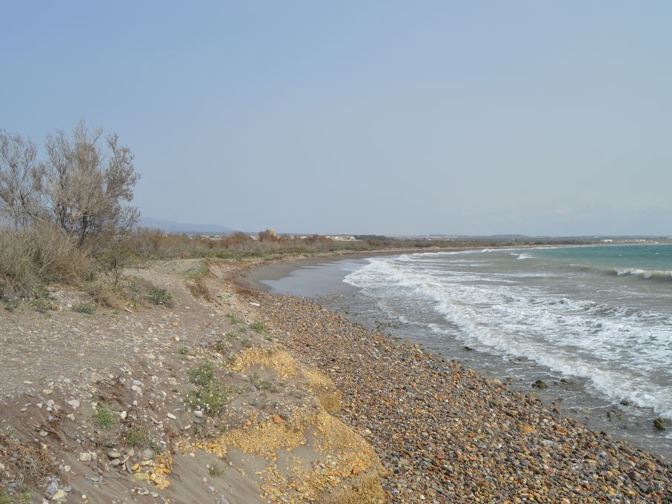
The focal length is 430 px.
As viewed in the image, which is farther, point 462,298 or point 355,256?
point 355,256

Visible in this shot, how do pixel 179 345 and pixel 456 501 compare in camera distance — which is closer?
pixel 456 501

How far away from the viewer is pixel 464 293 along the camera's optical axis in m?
21.7

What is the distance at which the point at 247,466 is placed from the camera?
16.4 feet

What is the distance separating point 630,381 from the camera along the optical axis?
914 centimetres

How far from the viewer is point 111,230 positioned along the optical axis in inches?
515

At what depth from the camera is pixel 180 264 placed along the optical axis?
24712 mm

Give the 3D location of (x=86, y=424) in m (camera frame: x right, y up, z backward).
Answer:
(-2.61, -1.80, -4.49)

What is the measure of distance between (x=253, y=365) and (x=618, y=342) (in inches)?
406

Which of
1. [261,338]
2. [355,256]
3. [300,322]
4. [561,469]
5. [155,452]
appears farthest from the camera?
[355,256]

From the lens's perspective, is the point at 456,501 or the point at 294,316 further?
the point at 294,316

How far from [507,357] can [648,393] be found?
304 cm

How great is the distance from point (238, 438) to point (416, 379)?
177 inches

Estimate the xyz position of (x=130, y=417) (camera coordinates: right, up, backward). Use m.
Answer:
(-2.33, -1.88, -4.88)

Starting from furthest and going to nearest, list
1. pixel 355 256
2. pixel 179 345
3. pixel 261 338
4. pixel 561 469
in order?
pixel 355 256 > pixel 261 338 > pixel 179 345 > pixel 561 469

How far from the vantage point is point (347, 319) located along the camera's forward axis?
1553 centimetres

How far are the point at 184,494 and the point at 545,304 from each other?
17.3m

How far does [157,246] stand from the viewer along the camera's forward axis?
37.3m

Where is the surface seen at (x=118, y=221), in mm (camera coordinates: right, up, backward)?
(-6790, 955, -13467)

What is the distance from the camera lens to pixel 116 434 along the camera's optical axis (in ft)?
14.9

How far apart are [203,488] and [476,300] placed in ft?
55.3

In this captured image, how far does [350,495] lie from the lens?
16.1 feet

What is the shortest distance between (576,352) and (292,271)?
26.8 meters
